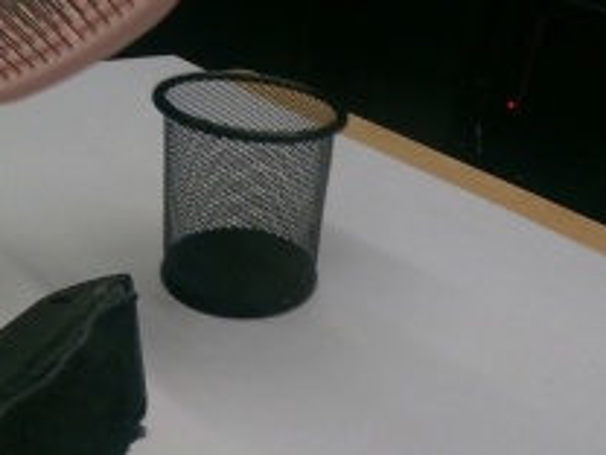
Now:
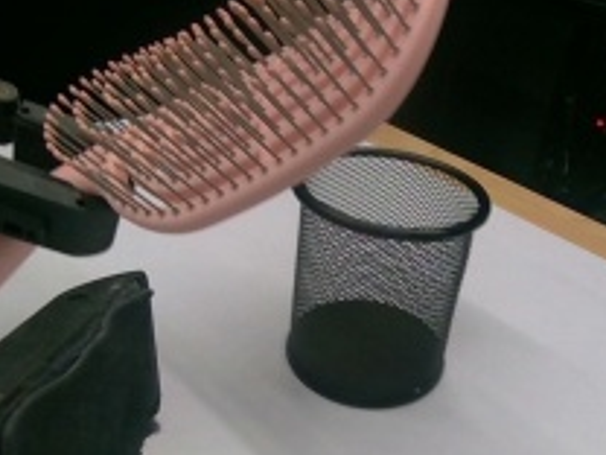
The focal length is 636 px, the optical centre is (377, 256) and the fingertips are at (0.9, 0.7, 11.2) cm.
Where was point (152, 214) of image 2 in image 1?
out of view
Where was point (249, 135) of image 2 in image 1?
[62, 21]
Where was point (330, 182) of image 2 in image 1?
[194, 98]
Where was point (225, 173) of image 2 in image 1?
[39, 50]
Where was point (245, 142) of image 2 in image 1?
[58, 26]
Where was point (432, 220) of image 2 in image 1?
[293, 126]
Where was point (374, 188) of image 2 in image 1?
[238, 103]
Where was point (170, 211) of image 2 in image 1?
out of view
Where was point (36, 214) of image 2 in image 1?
out of view
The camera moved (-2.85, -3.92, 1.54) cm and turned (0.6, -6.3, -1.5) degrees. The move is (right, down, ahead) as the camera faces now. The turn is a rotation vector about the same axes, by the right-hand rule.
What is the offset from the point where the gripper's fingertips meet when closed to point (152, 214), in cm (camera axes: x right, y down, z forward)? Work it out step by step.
Match in image 1: out of view, so can't triangulate
Depth ≈ 17.5 cm
Right of the camera = (x - centre x) * depth / focal length = (152 - 377) * 17.5 / 636 = -6.2 cm
Down from the camera = (y - centre y) * depth / focal length = (214 - 256) * 17.5 / 636 = -1.2 cm
From the fingertips = (right, down, depth) - fingertips = (-6.2, -1.2, 17.5) - (0.9, 0.7, 11.2) = (-7.1, -1.9, 6.3) cm
Between the fingers? no
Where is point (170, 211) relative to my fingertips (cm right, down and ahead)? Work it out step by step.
Match in image 1: out of view, so can't triangulate
Depth ≈ 17.3 cm
Right of the camera = (x - centre x) * depth / focal length = (170 - 377) * 17.3 / 636 = -5.6 cm
Down from the camera = (y - centre y) * depth / focal length = (211 - 256) * 17.3 / 636 = -1.2 cm
From the fingertips = (right, down, depth) - fingertips = (-5.6, -1.2, 17.3) - (0.9, 0.7, 11.2) = (-6.5, -1.9, 6.1) cm
Between the fingers? no
